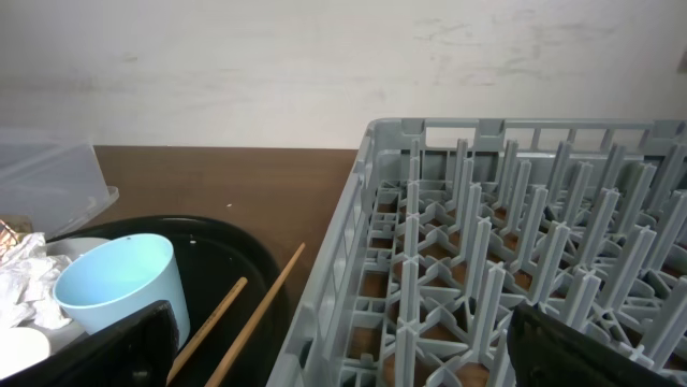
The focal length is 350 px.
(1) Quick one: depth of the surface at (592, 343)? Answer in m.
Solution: 0.069 m.
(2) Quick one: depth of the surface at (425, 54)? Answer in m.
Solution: 0.550 m.
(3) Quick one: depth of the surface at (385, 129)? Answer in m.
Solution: 0.458 m.
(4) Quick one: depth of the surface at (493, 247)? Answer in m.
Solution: 0.364 m.
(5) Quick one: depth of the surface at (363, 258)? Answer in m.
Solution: 0.346 m.
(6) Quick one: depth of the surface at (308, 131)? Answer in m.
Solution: 0.648 m.
